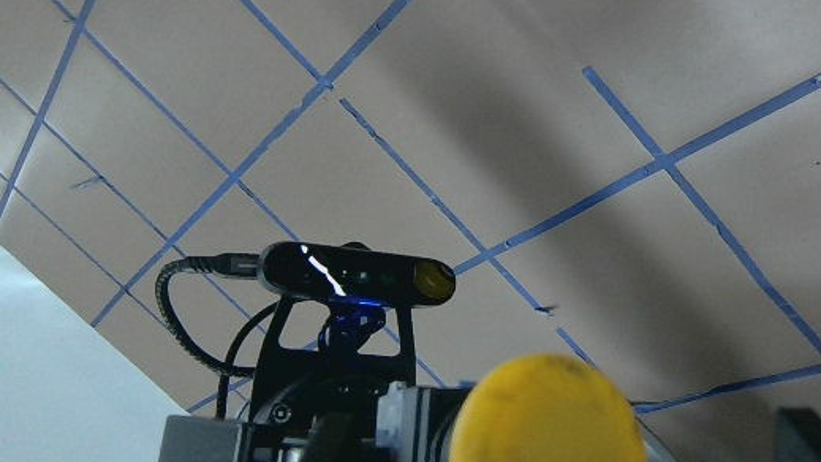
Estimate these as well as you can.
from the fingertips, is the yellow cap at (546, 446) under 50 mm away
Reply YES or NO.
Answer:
YES.
